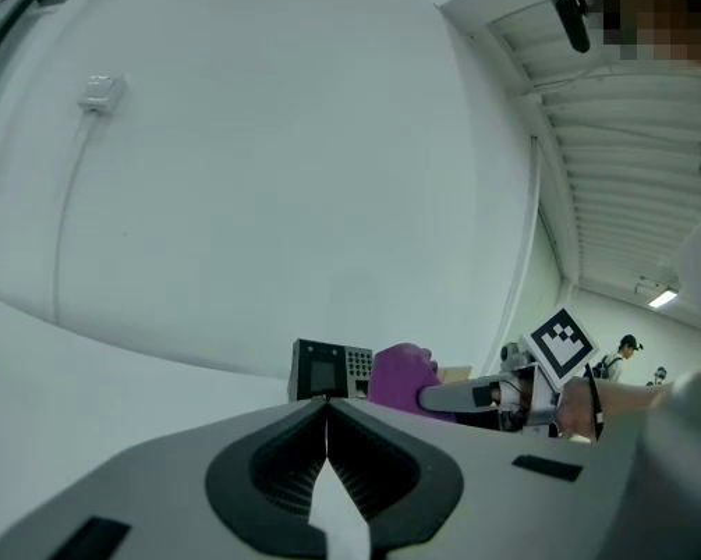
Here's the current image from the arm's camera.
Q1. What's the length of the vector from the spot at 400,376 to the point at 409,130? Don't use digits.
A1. Seventy-one centimetres.

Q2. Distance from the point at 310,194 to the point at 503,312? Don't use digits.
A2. One hundred forty-seven centimetres.

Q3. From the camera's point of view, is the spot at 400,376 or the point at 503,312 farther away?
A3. The point at 503,312.

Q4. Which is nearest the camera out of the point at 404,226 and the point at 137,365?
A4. The point at 137,365.

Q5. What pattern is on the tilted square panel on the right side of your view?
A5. It has a black and white blocky marker pattern with a white border.

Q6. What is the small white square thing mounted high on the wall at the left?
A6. It looks like an electrical box, such as a switch or socket, with a conduit running down from it.

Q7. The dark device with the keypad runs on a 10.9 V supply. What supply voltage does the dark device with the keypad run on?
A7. It runs on a 10.9 V supply.

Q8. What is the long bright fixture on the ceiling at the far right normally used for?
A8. It is normally used to light the room.

